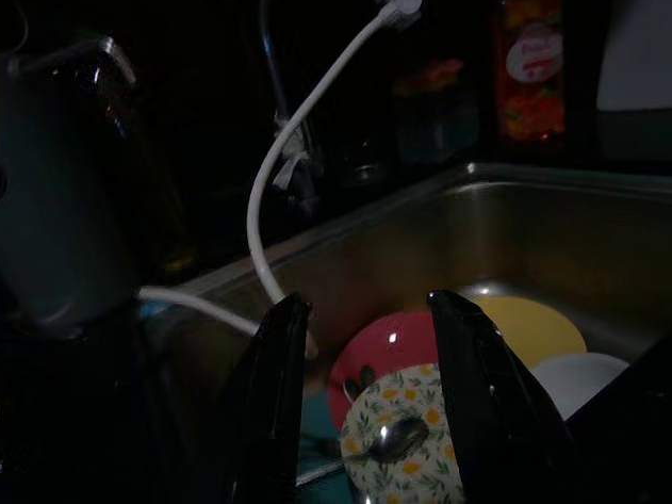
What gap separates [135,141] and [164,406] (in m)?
0.280

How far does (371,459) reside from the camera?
437 mm

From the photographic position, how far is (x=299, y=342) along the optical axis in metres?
0.094

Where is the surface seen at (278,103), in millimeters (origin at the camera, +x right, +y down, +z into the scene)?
(-72, -186, 546)

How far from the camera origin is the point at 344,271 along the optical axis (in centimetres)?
57.4

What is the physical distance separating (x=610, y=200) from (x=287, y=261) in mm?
385

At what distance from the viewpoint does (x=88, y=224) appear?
415 millimetres

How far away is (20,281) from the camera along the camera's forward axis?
1.328 ft

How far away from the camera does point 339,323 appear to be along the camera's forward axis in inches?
23.18

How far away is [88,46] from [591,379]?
535 millimetres

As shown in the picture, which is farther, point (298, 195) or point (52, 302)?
point (298, 195)

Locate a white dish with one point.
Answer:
(575, 379)

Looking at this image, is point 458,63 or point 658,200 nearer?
point 658,200

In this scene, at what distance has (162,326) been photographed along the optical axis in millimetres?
451

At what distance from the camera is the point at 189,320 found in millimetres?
466

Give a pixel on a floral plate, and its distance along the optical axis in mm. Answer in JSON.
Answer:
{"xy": [409, 482], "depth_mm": 408}

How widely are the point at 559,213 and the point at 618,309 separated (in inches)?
5.34

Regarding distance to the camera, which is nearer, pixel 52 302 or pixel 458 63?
pixel 52 302

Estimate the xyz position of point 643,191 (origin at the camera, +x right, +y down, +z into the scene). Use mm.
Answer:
(338, -67, 472)
